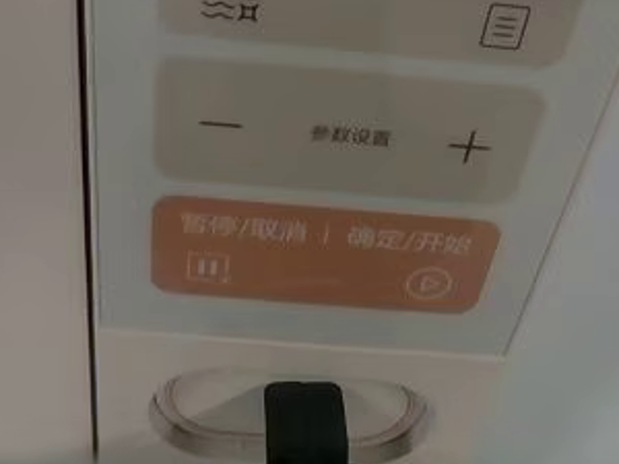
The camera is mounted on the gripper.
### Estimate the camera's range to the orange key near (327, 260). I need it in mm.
139

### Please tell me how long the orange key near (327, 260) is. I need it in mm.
58

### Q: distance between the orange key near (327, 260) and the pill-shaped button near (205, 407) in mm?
48

